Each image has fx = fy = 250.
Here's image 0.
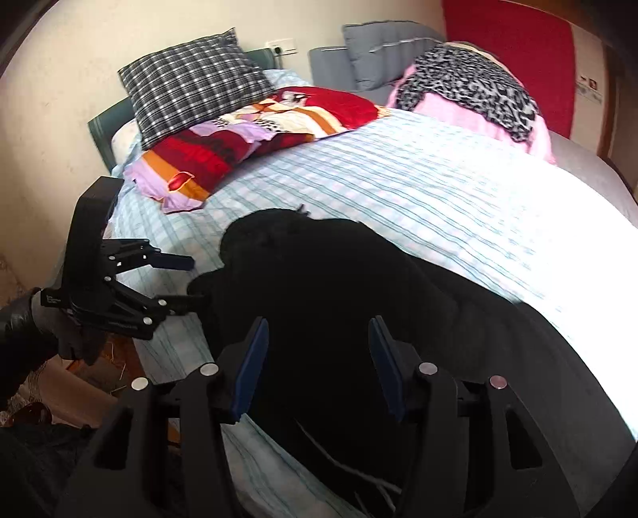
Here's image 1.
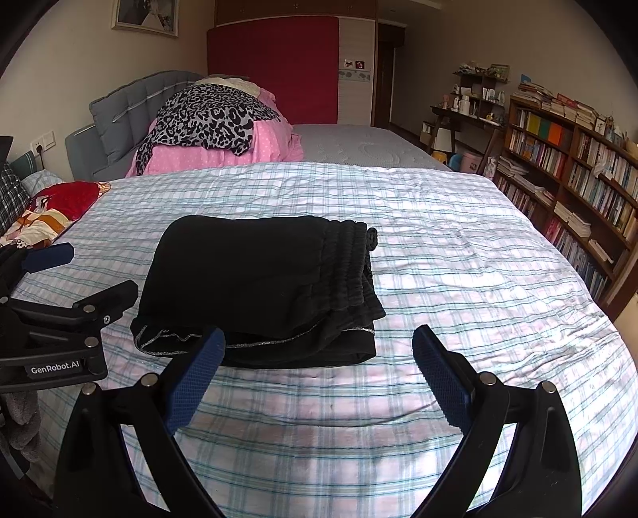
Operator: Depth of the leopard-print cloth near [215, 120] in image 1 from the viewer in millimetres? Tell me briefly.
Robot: Roughly 842 millimetres from the viewpoint.
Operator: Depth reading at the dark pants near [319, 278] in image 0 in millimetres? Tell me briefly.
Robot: Roughly 199 millimetres from the viewpoint.
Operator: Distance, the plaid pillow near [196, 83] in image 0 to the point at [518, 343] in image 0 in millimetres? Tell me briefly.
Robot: I'd say 861 millimetres.
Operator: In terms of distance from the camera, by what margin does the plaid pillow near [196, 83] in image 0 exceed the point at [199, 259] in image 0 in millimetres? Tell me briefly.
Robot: 218 millimetres behind.
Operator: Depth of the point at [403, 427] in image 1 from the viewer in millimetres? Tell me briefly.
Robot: About 174 millimetres from the camera.
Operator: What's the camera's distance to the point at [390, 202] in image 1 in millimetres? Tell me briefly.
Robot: 511 millimetres from the camera.
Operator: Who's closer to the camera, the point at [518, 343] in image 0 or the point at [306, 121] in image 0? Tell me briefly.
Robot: It looks like the point at [518, 343] in image 0 is nearer.
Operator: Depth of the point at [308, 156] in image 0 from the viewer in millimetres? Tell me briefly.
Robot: Its depth is about 484 millimetres.
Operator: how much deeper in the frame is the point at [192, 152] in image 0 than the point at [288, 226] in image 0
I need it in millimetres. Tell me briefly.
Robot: About 152 millimetres further away.
